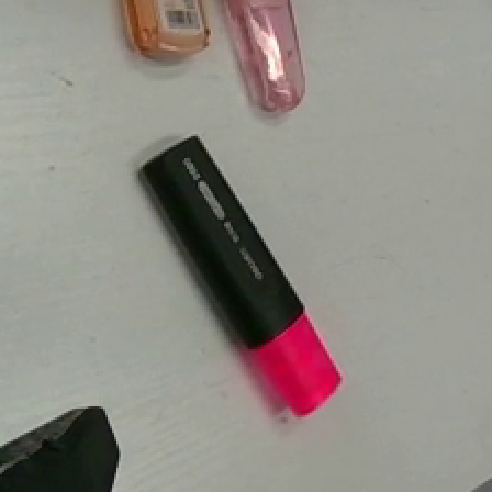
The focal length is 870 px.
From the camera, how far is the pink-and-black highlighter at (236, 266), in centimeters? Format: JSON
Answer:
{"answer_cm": 29.6}
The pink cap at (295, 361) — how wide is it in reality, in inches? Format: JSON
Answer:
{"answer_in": 1.0}
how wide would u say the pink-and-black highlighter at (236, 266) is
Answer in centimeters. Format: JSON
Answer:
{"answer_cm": 2.5}
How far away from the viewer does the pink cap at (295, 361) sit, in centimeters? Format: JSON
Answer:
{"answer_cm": 31.0}
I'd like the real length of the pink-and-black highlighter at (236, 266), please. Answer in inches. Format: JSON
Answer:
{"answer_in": 4.1}
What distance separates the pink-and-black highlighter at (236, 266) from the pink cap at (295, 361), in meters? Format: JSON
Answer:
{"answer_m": 0.040}
